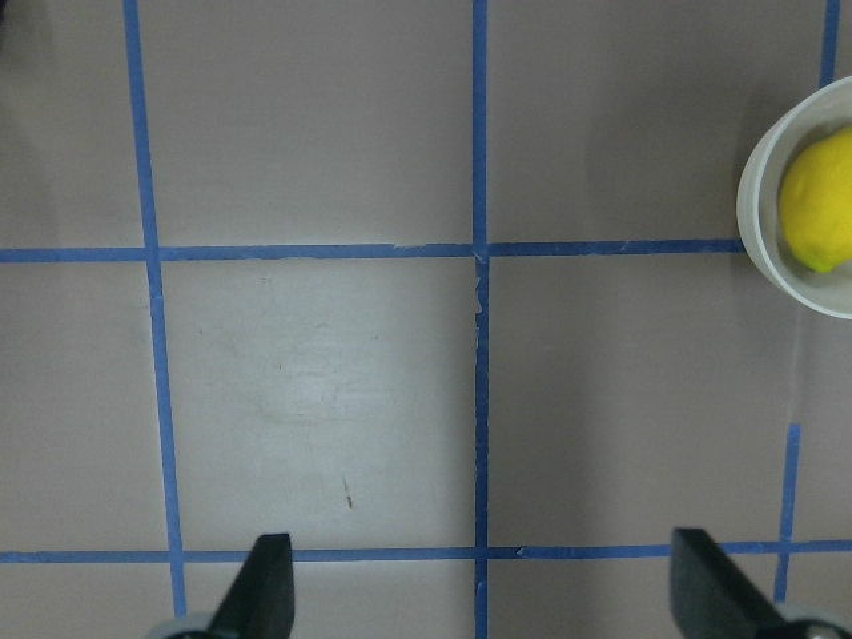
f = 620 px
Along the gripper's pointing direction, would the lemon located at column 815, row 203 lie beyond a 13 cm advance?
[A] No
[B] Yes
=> [B]
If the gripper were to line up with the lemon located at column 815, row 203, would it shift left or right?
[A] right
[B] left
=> [A]
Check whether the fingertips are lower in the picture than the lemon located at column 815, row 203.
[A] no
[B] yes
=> [B]
